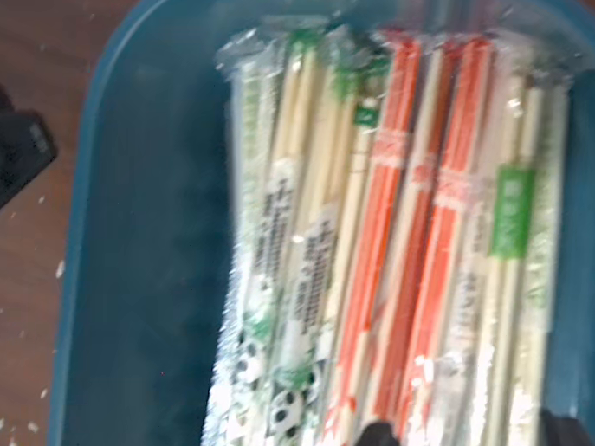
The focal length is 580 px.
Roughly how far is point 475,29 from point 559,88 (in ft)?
0.116

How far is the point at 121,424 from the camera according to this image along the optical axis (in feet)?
0.740

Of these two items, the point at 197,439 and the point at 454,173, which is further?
the point at 197,439

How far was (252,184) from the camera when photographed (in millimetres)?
228

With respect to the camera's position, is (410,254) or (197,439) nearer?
(410,254)

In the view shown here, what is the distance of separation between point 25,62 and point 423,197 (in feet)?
0.695

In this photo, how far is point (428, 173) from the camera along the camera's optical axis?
19.6cm

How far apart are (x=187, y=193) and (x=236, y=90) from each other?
0.130ft

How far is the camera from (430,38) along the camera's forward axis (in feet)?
0.616

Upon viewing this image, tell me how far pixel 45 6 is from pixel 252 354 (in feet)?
0.620

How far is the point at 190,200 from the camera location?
9.20 inches

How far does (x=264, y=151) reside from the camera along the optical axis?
0.226m

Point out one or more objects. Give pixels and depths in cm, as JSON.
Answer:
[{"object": "storage box", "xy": [131, 233], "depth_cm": 21.6}]

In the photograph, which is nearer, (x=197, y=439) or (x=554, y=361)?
(x=554, y=361)

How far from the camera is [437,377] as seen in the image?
0.659ft

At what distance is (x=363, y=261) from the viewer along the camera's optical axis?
0.208 m

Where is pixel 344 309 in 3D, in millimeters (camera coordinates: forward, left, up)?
(212, -19, -27)

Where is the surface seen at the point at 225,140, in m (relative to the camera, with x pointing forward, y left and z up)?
(0.239, 0.025, 0.031)
